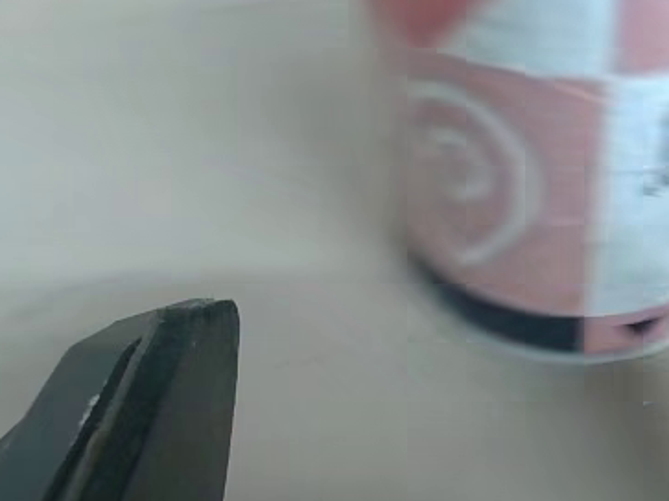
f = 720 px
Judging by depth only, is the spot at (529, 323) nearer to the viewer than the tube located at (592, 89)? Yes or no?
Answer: No.
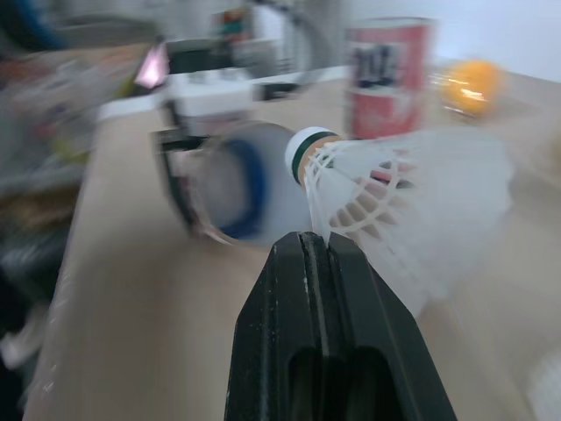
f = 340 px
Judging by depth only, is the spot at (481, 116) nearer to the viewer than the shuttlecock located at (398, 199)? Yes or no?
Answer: No.
